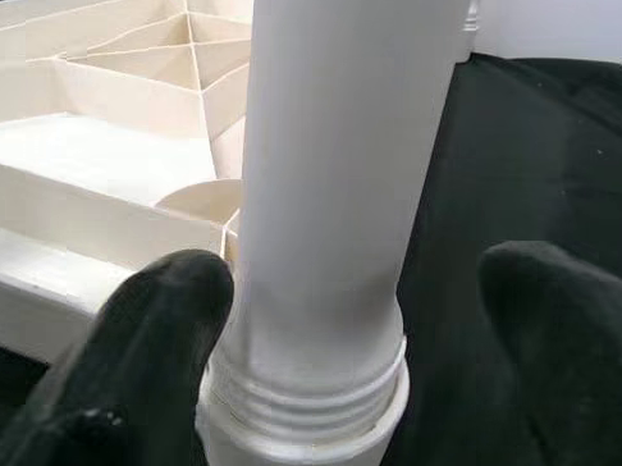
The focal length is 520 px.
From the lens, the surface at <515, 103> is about 42.0 cm away.
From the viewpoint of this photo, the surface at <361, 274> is 10.1 cm away.
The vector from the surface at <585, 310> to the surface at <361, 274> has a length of 4.1 cm.
